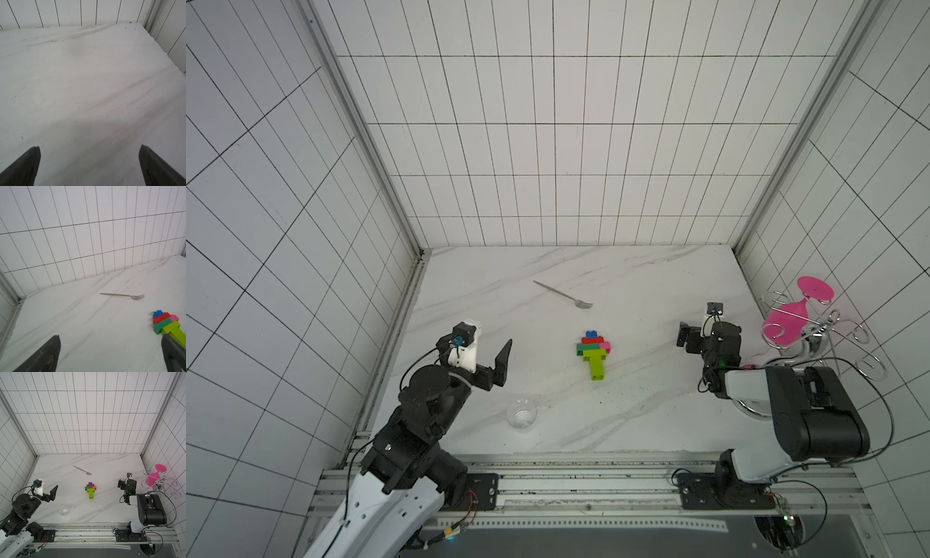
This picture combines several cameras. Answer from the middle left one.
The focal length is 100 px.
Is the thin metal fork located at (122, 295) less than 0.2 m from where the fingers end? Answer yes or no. no
